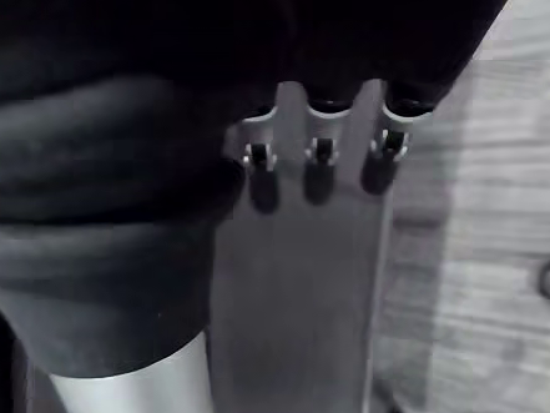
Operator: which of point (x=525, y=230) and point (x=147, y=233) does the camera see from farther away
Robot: point (x=525, y=230)
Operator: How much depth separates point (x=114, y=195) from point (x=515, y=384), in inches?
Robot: 17.7in
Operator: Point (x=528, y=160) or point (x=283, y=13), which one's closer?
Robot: point (x=283, y=13)
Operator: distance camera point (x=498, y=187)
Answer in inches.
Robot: 21.8in
